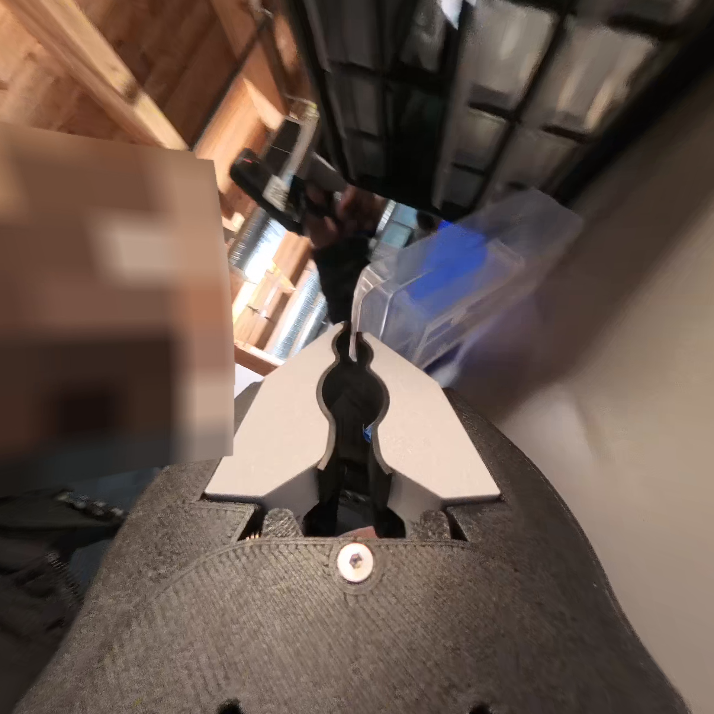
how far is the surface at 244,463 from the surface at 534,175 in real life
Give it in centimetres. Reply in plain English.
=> The 3D distance between the surface at 534,175 and the surface at 244,463 comes to 27.0cm.
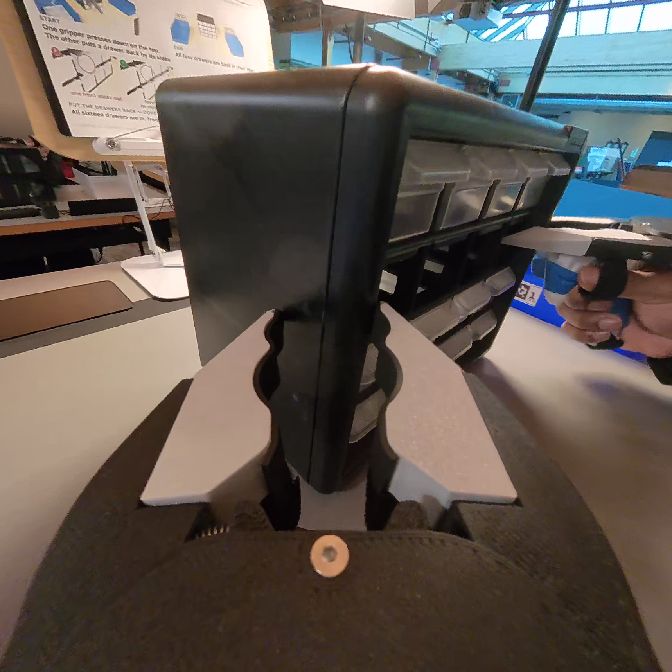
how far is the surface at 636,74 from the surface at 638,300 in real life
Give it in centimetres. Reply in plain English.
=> The 3D distance between the surface at 638,300 and the surface at 636,74 comes to 736.8cm.
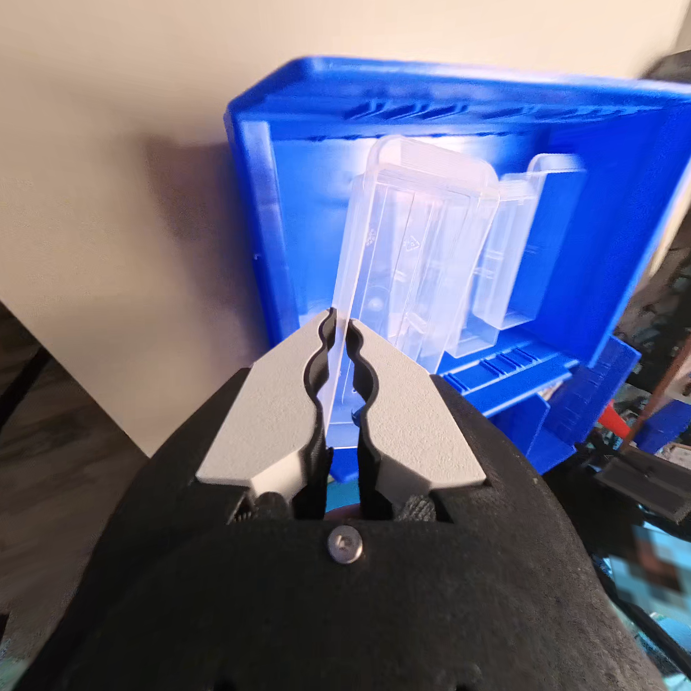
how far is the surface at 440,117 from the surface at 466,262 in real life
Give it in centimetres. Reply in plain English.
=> The 3D distance between the surface at 466,262 and the surface at 440,117 comes to 8.2cm.
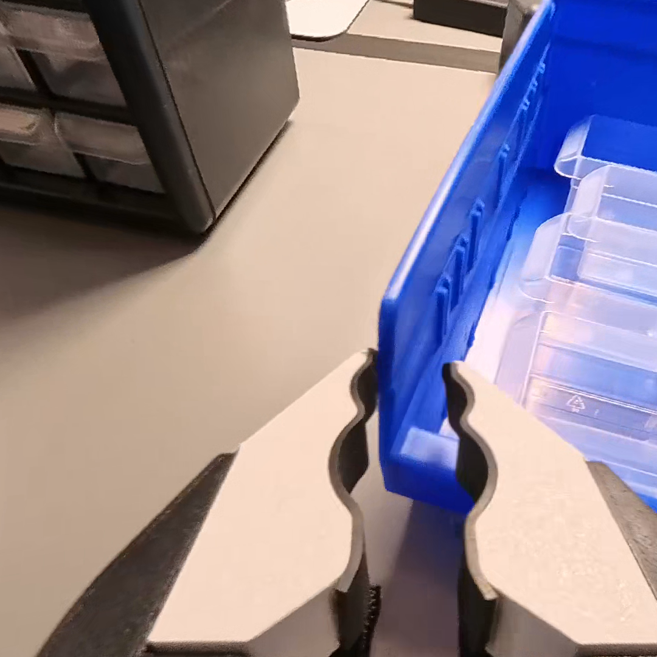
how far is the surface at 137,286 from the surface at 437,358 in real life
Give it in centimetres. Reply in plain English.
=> The 3D distance between the surface at 437,358 and the surface at 137,286 comes to 19.2cm.
